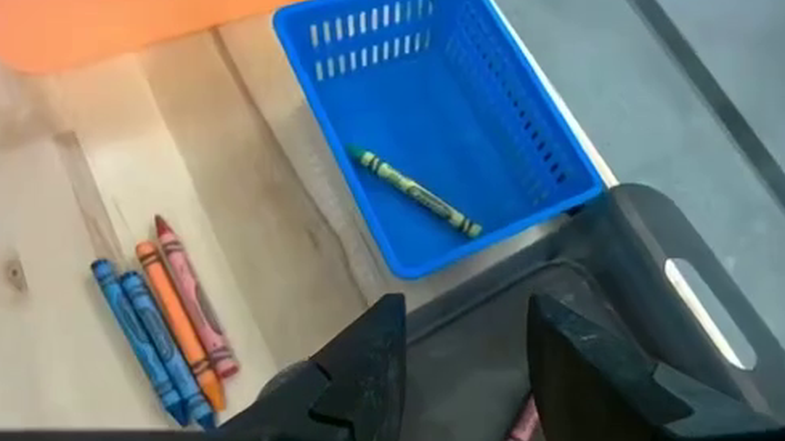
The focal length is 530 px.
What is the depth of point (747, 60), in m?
1.534
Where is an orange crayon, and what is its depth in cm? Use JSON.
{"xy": [148, 254], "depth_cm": 25.8}
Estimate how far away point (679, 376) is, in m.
0.072
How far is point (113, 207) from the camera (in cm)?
26.9
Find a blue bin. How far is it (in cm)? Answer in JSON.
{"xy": [419, 80], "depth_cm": 32.2}
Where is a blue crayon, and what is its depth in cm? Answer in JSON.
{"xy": [101, 265], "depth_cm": 25.2}
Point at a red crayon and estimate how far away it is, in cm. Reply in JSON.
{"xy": [522, 430], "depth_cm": 25.8}
